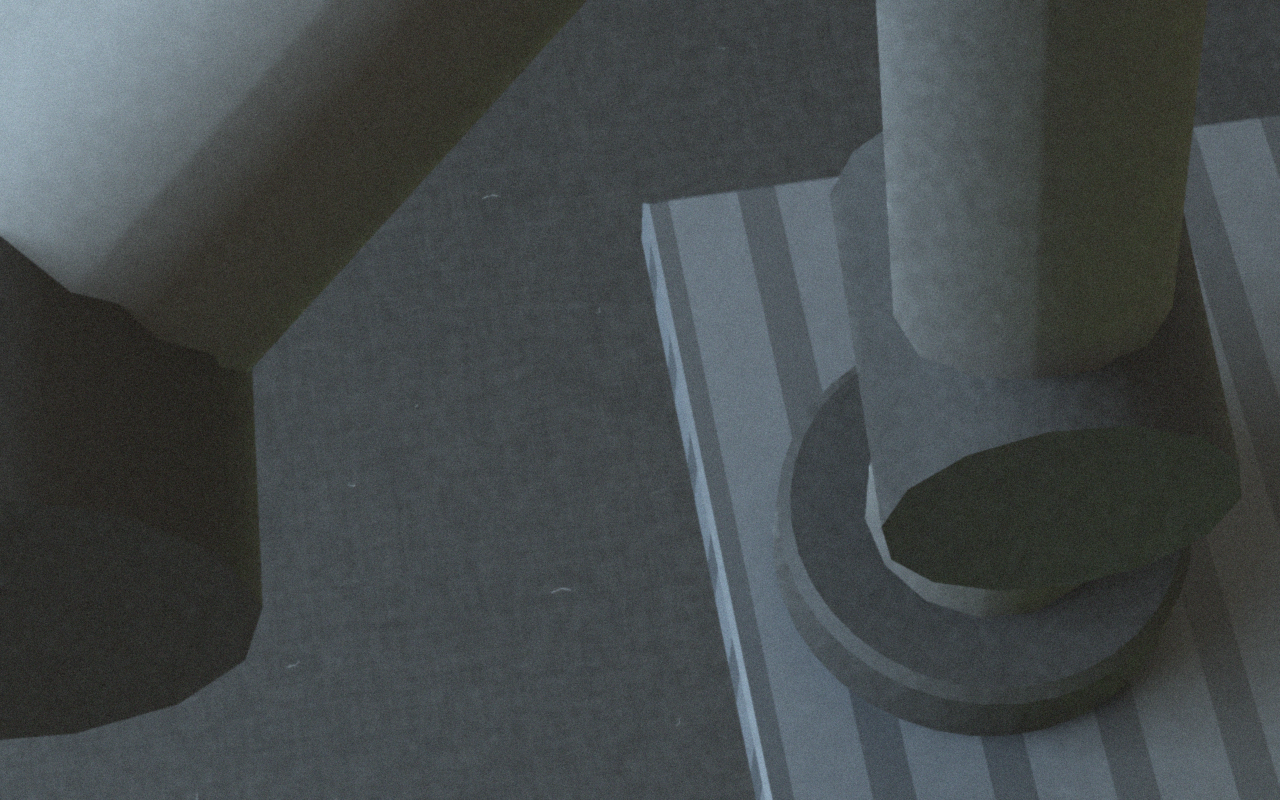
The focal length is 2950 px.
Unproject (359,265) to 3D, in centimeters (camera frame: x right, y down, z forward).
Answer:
(-18.4, -8.8, 193.4)

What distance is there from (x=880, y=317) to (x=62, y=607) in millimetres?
376

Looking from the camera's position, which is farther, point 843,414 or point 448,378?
point 448,378

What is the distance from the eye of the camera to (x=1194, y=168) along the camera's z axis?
108.2 centimetres

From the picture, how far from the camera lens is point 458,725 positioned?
178.1 cm

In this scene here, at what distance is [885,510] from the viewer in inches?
33.26

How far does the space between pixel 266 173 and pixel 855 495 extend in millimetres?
489

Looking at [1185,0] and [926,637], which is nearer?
[1185,0]

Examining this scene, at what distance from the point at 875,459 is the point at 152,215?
37.9 centimetres

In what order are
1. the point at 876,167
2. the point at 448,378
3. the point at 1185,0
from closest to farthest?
the point at 1185,0, the point at 876,167, the point at 448,378

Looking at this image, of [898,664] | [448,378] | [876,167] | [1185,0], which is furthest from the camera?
[448,378]

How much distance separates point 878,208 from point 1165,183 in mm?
132

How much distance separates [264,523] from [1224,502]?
1068 millimetres

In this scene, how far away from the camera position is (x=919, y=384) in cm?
83.5

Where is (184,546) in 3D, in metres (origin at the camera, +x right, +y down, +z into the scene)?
(-0.079, 0.025, 0.510)

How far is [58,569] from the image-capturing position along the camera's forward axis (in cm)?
51.3

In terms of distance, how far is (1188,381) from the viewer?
0.83 m

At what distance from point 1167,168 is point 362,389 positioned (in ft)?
3.89

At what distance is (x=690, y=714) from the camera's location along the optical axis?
178.6 cm

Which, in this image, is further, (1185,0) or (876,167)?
(876,167)

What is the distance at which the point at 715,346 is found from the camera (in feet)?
3.42

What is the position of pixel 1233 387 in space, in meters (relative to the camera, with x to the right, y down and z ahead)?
(0.209, -0.004, 1.038)

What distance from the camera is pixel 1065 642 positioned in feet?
3.12
